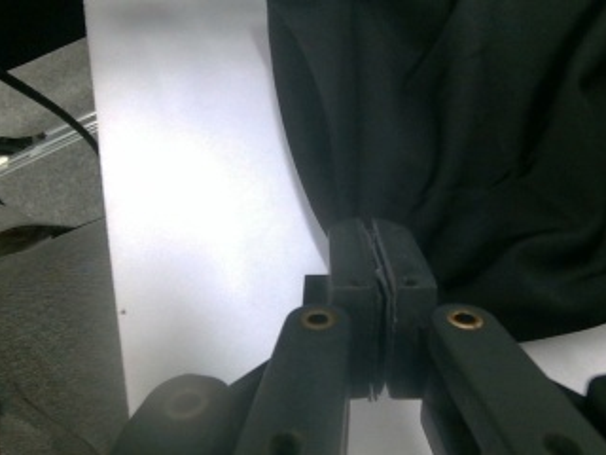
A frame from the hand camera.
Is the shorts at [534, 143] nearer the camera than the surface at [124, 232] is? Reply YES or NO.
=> YES
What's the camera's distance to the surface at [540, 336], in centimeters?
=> 9.2
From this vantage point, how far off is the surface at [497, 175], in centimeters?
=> 11.9
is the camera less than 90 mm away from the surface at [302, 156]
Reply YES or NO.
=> NO
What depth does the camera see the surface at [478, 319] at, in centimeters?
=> 6.8
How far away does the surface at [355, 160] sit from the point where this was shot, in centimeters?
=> 12.9
